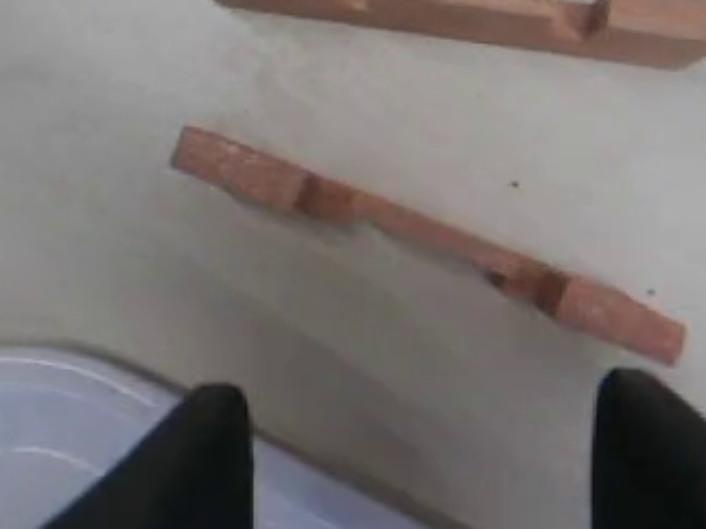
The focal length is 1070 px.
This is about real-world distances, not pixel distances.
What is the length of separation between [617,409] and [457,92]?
0.259 ft

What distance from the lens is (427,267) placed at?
174 mm

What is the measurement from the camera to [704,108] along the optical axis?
17.5cm

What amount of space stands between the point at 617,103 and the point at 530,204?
0.86 inches

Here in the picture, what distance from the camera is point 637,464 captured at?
10.1cm

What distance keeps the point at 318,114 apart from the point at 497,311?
1.70 inches

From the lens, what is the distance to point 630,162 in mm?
174

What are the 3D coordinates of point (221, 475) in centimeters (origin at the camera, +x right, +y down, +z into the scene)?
(-1.2, 2.0, 10.3)

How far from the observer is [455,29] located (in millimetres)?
168

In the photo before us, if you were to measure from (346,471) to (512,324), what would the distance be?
1.40 inches

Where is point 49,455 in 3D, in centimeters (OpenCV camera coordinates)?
(-4.7, 2.9, 17.1)

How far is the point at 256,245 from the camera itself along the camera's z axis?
6.81 inches

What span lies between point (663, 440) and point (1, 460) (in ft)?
0.363

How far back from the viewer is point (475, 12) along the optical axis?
0.158 meters

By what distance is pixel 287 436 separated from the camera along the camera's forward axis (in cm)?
17.4

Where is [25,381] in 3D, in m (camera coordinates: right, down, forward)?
(-0.050, 0.018, 0.168)

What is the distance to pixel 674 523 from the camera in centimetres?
9.1

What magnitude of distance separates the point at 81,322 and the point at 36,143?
2.9cm
